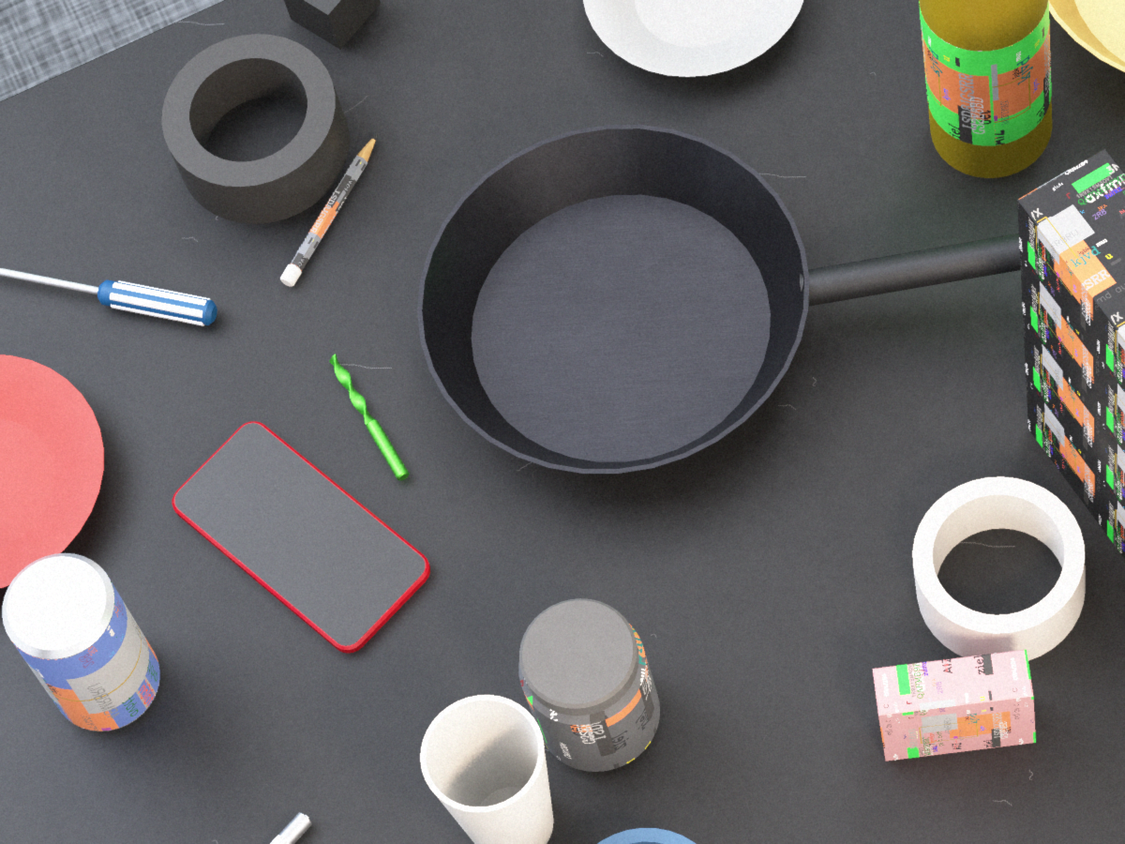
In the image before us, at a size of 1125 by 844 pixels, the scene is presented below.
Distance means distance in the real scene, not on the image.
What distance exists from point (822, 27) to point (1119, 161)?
213 millimetres

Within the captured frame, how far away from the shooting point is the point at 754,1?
2371 millimetres

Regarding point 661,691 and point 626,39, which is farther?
point 626,39

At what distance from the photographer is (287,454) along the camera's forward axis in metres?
2.27

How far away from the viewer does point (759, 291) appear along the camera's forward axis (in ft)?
7.48

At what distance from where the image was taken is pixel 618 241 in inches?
90.85

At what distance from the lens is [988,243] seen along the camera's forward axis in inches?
86.76

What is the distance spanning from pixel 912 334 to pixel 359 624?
38.0cm

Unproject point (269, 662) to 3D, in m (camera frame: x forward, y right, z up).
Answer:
(2.218, -0.176, -0.144)

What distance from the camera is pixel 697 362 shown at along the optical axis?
2.26 meters

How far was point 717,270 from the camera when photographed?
2289mm

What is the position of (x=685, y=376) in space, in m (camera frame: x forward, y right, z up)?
(2.260, 0.075, 0.028)

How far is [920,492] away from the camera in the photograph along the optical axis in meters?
2.21

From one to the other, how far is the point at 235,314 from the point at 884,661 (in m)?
0.47

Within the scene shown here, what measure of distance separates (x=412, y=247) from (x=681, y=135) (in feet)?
0.61

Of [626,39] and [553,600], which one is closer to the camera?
[553,600]
